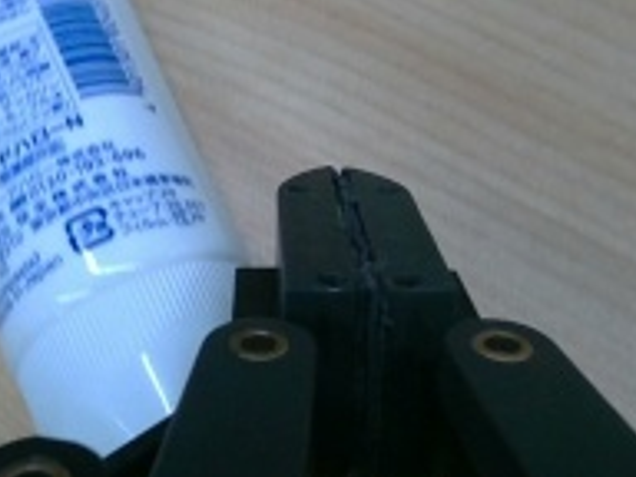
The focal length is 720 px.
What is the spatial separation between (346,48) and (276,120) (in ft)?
0.074

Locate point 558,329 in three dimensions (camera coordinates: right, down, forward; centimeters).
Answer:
(4.2, 1.6, 13.1)

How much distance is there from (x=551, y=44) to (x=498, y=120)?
0.072ft

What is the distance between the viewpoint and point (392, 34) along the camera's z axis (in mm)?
153

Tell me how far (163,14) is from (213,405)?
116mm

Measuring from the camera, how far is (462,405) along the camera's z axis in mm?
68

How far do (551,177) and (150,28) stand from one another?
0.090 metres

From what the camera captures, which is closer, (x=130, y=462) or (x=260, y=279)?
(x=130, y=462)

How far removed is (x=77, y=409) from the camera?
98mm

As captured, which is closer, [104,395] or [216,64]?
[104,395]

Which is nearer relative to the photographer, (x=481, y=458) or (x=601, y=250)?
(x=481, y=458)

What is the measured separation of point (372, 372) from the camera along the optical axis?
7.9cm

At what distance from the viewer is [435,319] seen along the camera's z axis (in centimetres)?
7.9

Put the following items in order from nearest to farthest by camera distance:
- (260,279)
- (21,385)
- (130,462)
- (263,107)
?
1. (130,462)
2. (260,279)
3. (21,385)
4. (263,107)

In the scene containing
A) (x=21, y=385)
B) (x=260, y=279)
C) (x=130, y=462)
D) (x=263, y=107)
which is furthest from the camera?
(x=263, y=107)

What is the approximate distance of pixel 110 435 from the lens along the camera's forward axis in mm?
97

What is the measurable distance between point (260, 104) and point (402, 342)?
82 mm

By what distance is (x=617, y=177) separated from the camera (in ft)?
0.460

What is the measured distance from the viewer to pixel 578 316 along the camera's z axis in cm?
13.1

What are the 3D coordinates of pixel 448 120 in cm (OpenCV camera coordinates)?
(2.6, -2.4, 14.5)

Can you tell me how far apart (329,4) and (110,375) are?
0.315 ft

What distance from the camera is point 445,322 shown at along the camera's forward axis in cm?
7.9

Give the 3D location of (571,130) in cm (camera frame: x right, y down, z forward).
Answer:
(5.0, -2.2, 14.4)
